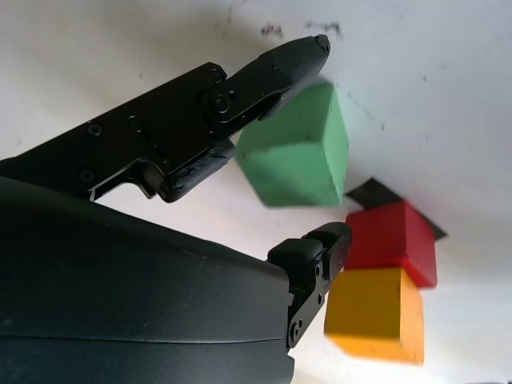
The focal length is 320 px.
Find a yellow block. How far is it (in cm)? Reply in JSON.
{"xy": [374, 318], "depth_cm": 18.6}
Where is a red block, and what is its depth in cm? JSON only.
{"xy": [392, 236], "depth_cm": 20.5}
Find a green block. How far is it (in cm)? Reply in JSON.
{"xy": [292, 154], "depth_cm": 14.6}
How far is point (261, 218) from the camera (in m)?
0.28
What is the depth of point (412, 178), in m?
0.20
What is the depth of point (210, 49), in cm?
16.9
